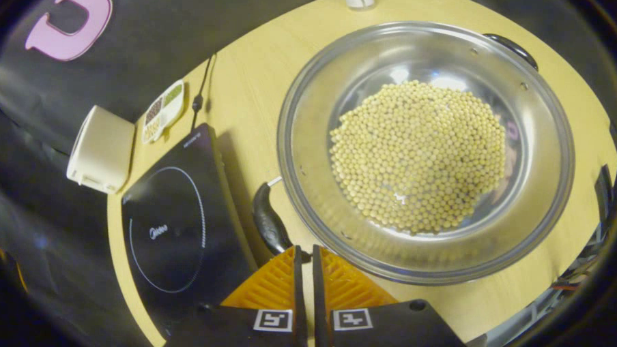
### State how much farther from the camera the spot at pixel (x=408, y=109) is than the spot at pixel (x=455, y=217). Answer in inches. Tell me briefly.
I'd say 2.0 in.

### How long would a straight line from the spot at pixel (x=124, y=173) to the spot at pixel (x=257, y=140) be? Answer in inches. Tell me briefly.
About 16.9 in.

### which is nearer, the spot at pixel (x=124, y=173) or the spot at pixel (x=146, y=244)
Tell me briefly.
The spot at pixel (x=146, y=244) is nearer the lens.

### Find the depth of the spot at pixel (x=257, y=140). Answer in inches. Tell me briefly.
Somewhere near 12.2 in.

### Tell me if the spot at pixel (x=197, y=174) is beyond 5 in from the camera. Return a boolean.
true

### How far does the camera sit from the spot at pixel (x=177, y=146)? Answer in inches. Tell me briefly.
Close to 11.7 in.

### The spot at pixel (x=408, y=109) is how far from the spot at pixel (x=455, y=217)? Answer in inches. Tell me briefly.
~5.9 in

